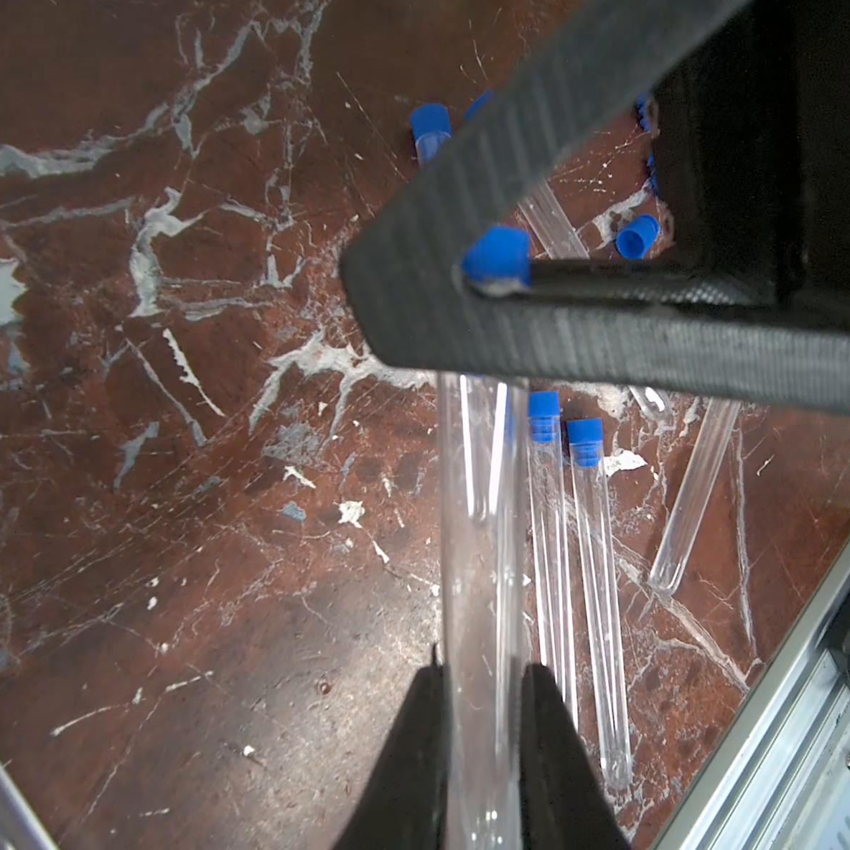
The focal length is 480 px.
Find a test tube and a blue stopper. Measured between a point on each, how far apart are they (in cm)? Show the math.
Test tube: at (584, 429), depth ~ 21.6 cm
Blue stopper: at (637, 235), depth ~ 23.5 cm
Offset across the image ~ 9.3 cm
Depth offset = 23.5 - 21.6 = 1.9 cm
Straight-line distance = sqrt(offset across the image**2 + depth offset**2) = sqrt(9.3**2 + 1.9**2) = 9.5 cm
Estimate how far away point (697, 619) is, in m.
0.257
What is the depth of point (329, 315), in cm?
18.3
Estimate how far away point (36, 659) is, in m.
0.145
